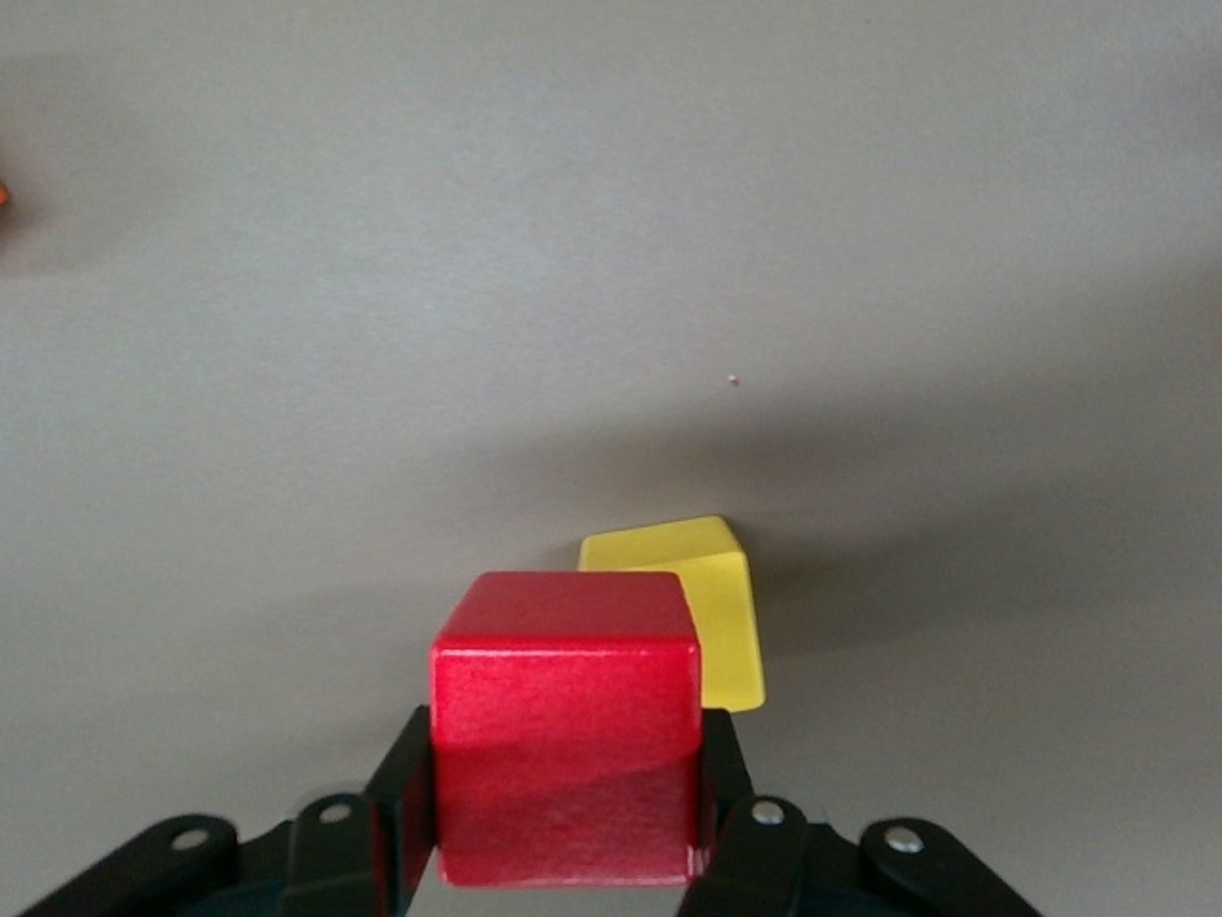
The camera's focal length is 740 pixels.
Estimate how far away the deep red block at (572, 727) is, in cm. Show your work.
Real size ≈ 5.2 cm
Edges: (432, 729), (701, 726)
Apparent size = √((701 - 432)² + (729 - 726)²) = 269 px
Depth = focal length × real size / apparent size = 740 × 5.2 / 269 = 14.3 cm
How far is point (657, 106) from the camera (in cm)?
23.7
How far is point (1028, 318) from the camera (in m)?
0.25
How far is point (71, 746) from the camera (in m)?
0.27
